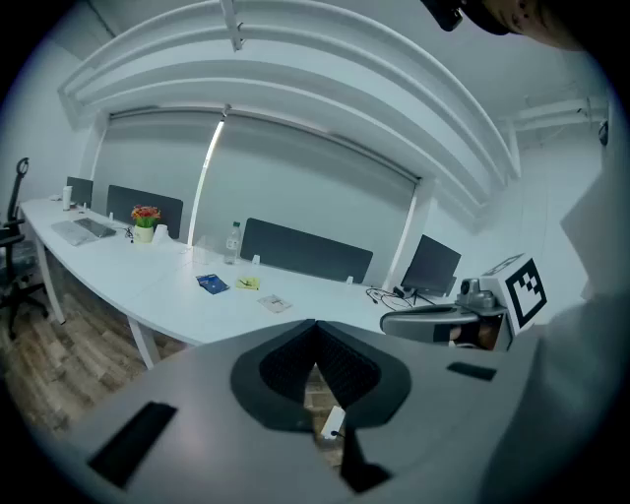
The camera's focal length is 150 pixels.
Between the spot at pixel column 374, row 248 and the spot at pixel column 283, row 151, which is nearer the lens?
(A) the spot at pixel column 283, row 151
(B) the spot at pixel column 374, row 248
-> (A)
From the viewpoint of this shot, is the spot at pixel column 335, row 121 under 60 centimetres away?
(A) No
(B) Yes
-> (A)
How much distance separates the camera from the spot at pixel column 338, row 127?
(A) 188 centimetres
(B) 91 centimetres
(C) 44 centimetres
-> (B)
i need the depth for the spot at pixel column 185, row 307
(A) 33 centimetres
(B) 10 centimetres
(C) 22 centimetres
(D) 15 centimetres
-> (A)
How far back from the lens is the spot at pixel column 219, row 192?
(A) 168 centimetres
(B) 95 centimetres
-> (B)
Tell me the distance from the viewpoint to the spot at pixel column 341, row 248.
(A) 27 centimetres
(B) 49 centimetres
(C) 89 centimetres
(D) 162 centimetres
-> (C)
